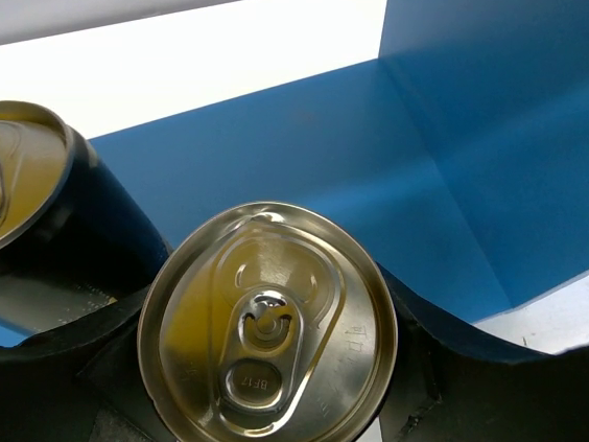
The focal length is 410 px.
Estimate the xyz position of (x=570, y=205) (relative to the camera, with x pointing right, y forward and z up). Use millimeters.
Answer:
(103, 151, 6)

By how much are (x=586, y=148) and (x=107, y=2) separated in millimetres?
351

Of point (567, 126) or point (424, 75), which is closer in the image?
point (567, 126)

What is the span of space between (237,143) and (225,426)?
0.222 meters

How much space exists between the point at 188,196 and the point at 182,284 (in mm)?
184

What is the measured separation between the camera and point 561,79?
0.458 feet

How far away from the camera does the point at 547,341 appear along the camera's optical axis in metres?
0.224

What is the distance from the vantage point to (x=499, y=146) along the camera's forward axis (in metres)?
0.186

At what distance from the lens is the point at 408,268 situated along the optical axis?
235mm

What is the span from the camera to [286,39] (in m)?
0.323

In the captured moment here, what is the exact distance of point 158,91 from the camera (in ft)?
1.007

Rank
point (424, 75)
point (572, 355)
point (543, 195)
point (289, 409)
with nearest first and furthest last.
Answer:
point (572, 355), point (289, 409), point (543, 195), point (424, 75)

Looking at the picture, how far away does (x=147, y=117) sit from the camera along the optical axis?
29.7 centimetres

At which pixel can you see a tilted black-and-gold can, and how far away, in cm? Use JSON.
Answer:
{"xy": [269, 330], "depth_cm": 7.8}

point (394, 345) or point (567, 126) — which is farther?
point (567, 126)

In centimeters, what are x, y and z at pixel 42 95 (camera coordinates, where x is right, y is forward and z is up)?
(-19.4, 31.3, 9.6)

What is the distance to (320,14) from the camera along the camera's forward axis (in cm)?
33.2
